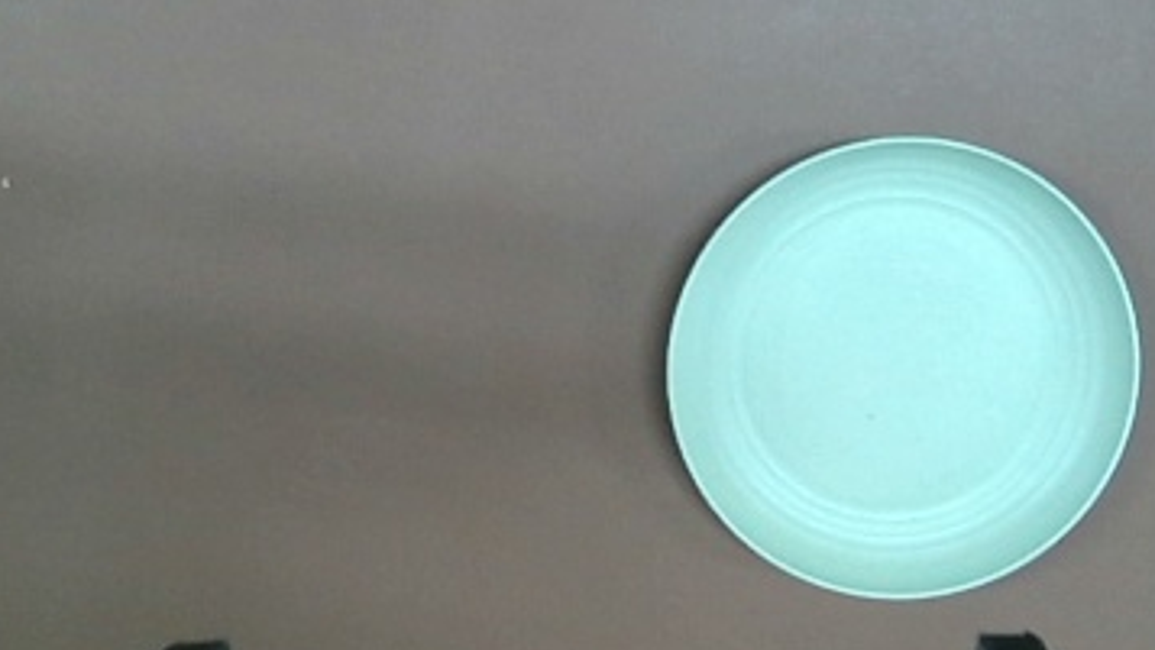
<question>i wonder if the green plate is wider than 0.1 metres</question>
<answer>yes</answer>
